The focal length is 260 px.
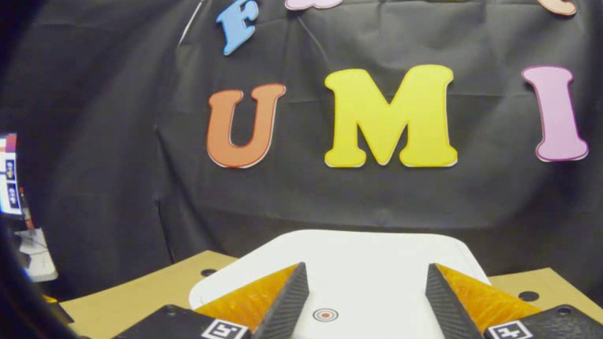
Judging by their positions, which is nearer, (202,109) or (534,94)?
(534,94)

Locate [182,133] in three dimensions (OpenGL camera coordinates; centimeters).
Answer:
(-47.6, 14.9, -90.1)

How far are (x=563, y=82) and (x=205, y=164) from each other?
1164 mm

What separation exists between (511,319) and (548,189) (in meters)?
0.614

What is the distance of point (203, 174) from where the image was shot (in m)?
0.870

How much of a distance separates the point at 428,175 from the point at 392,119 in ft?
0.620

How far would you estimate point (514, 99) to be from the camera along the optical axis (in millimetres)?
439

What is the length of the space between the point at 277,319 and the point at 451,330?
80mm

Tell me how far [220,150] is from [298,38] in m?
0.500

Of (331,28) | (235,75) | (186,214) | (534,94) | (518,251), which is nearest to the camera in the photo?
(534,94)

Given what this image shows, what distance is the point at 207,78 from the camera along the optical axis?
2.948ft

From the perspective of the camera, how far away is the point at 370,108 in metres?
0.629

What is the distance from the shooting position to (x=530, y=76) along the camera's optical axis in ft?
1.315

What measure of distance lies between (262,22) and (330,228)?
0.868m

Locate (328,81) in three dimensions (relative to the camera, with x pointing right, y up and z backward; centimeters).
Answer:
(6.8, 28.7, -68.5)

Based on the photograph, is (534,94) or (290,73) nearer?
(534,94)

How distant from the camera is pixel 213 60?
2.941ft

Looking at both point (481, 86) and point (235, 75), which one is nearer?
point (481, 86)

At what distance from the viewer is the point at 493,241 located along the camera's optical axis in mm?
476

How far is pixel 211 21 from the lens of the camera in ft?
3.050

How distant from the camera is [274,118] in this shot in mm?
763

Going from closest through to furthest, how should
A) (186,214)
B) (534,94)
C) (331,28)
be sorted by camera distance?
(534,94), (331,28), (186,214)

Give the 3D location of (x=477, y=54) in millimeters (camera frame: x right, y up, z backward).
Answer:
(455, 367, -489)
